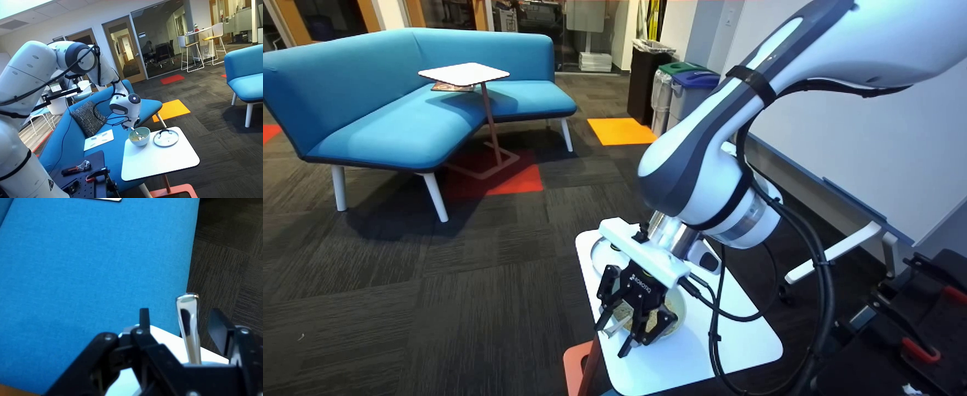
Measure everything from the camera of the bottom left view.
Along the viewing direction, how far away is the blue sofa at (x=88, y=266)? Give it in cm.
45.9 cm
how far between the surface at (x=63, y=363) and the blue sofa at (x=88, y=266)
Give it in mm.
210 mm
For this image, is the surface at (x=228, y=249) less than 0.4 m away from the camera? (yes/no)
No
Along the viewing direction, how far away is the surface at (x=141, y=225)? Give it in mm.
481 mm
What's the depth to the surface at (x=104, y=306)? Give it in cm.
42.6 cm
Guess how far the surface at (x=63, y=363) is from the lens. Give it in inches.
15.8 in
